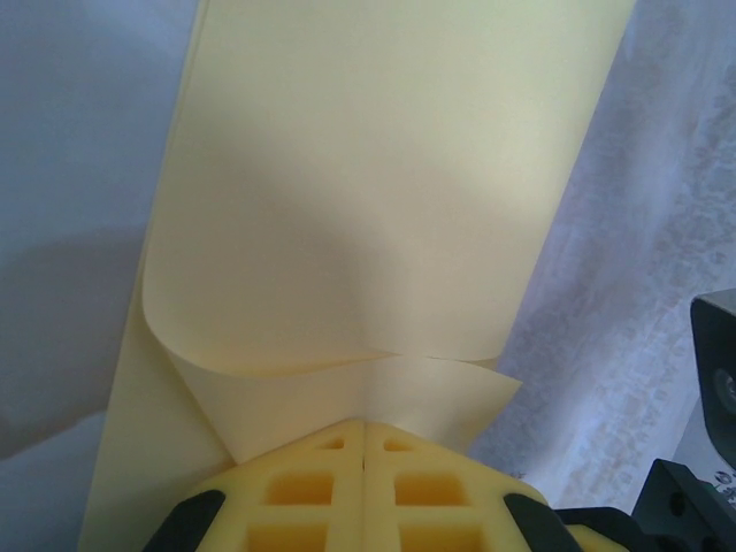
Would you say the sheet at (380,185) is behind the point at (536,112), depth-wise, from the camera's view? Answer in JSON.
Answer:
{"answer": false}
Work out how far the point at (450,61) is from the camera's viewpoint. I need it in cm. Answer in JSON.
Answer:
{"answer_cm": 7.8}
Say the depth of the point at (534,255). I need it in cm. Answer in JSON.
Answer:
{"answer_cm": 12.2}
Say how much deeper the point at (697,25) sits than the point at (243,481). I need it in cm. Answer in JSON.
Answer:
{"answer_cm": 8.3}
Estimate the distance between the camera and the point at (635,434). I need it in cm. Answer in JSON.
Answer:
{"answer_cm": 30.4}
how far between the point at (635,434) and the sheet at (380,185)
I need it in cm. Answer in JSON.
Answer:
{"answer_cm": 31.6}
How far away does the point at (537,316) sit from the point where this was shot in cm? Answer in JSON.
Answer:
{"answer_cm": 13.7}
